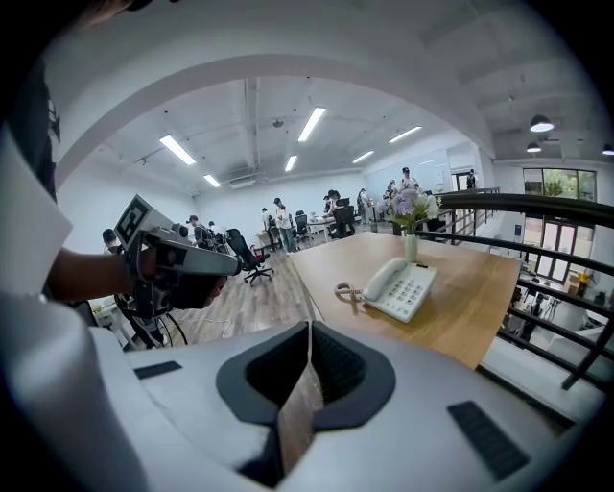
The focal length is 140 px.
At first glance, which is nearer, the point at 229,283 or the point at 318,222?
the point at 229,283

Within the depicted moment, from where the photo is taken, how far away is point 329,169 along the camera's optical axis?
217.06 inches

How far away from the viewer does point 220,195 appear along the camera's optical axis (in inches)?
198.96

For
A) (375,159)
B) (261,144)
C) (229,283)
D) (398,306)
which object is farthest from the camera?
(375,159)

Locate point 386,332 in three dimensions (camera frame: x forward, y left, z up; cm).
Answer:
(29.9, -18.6, -20.3)

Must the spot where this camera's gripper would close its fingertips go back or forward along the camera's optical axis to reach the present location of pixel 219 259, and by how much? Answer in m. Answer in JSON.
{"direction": "forward", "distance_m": 0.049}

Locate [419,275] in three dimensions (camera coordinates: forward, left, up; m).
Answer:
(0.376, -0.336, -0.080)

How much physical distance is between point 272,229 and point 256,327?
3.898 meters

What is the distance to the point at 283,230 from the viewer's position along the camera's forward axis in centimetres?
394.1

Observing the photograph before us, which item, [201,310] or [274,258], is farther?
[274,258]

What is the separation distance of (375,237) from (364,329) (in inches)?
35.81

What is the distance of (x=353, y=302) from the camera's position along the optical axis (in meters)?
0.447

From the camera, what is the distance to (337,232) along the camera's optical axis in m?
3.066

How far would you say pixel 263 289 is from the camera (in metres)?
2.457

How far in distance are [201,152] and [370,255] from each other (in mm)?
4660

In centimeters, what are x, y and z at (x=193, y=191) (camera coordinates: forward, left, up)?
(459.1, 454.3, 224.0)

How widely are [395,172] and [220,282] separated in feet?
20.267

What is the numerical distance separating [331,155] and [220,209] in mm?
4842

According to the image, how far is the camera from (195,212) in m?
4.889

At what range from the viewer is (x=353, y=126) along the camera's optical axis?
3327mm

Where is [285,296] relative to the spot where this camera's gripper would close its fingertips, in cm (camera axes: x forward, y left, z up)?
(198.7, 34.8, -65.8)

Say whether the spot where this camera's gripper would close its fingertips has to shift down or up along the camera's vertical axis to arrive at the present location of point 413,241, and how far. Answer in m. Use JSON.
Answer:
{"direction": "up", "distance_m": 0.084}

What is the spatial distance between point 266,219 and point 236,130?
9.590ft

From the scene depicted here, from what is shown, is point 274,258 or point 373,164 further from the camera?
point 373,164

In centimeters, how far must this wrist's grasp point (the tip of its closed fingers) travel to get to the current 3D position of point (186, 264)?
13.7

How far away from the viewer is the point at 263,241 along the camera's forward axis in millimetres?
5254

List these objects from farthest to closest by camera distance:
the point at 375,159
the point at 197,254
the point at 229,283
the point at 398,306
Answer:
the point at 375,159 → the point at 229,283 → the point at 398,306 → the point at 197,254
